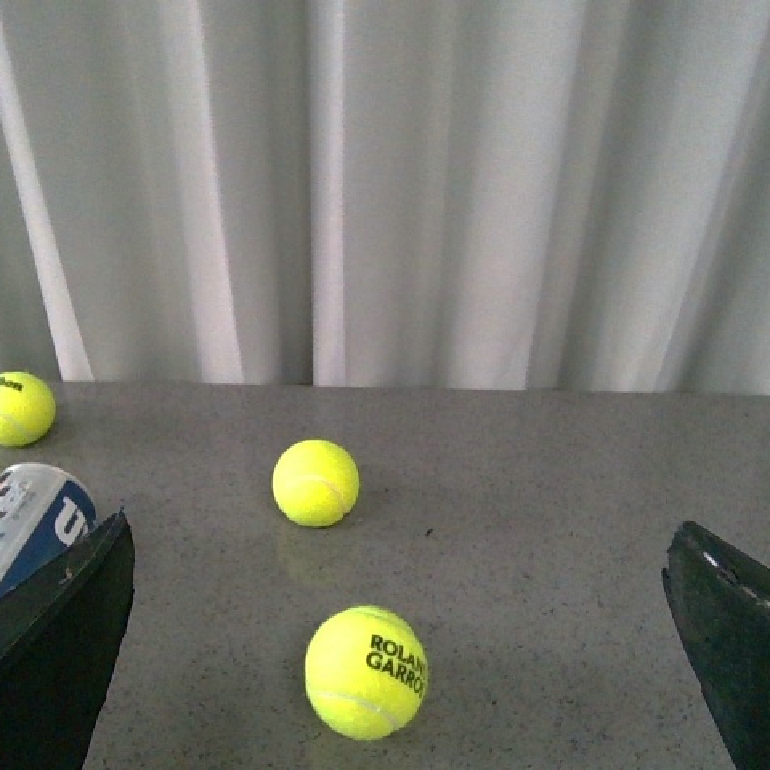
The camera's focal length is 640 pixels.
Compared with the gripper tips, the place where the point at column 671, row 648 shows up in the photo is lower.
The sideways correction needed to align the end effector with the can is 0.202 m to the left.
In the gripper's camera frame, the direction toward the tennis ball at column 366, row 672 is down.
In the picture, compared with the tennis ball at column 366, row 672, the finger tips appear higher.
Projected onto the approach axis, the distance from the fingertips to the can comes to 0.237 m.
